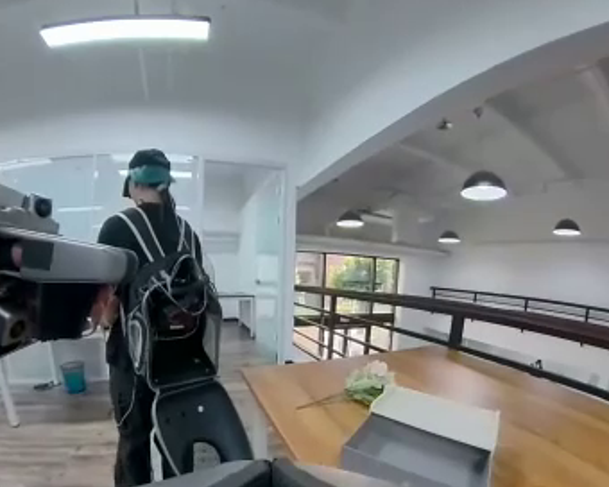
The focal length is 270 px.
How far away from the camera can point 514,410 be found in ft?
2.059

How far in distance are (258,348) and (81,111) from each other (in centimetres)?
396.0

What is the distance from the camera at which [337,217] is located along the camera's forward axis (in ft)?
18.278

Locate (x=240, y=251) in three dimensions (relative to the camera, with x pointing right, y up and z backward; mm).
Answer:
(-993, -105, -4245)

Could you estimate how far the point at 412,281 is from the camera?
6411 mm

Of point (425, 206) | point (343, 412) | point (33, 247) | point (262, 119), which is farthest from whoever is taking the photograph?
point (425, 206)

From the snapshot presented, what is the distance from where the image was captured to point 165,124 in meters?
2.972

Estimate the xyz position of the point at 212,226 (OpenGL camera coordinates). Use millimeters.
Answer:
(-1377, 295, -4040)

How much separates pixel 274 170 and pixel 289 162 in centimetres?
21.2

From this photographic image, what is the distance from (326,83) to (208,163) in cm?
165.4

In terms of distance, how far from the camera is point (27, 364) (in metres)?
1.914

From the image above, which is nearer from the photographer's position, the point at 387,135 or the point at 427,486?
the point at 427,486

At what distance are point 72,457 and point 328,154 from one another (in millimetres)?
3537

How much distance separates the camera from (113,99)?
271.6 cm

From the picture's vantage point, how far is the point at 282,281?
134.54 inches

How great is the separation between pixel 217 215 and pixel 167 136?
1.398 meters

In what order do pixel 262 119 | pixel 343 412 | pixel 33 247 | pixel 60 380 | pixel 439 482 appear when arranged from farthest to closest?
pixel 262 119, pixel 60 380, pixel 343 412, pixel 439 482, pixel 33 247

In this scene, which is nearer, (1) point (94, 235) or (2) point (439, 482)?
(2) point (439, 482)

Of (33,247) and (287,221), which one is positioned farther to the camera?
(287,221)

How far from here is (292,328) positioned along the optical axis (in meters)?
3.483

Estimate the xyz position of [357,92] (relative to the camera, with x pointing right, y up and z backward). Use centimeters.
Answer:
(51.1, 145.3, -259.3)

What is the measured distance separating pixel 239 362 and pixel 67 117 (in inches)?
147.50

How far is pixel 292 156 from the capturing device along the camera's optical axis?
140.32 inches
